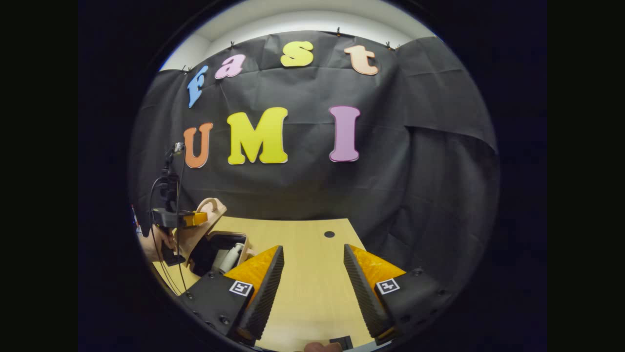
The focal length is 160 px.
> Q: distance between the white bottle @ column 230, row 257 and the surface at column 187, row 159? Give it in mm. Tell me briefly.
Looks like 824 mm.
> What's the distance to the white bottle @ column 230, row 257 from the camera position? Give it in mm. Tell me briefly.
Somewhere near 456 mm.
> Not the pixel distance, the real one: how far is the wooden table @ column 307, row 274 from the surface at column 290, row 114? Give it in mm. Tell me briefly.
Best guess: 814 mm.
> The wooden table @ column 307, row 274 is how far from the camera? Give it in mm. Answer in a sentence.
The camera is 465 mm from the wooden table @ column 307, row 274.
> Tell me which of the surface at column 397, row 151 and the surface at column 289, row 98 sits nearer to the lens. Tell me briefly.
Should be the surface at column 289, row 98.
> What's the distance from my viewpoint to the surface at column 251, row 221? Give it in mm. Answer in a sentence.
It's roughly 848 mm from the lens.
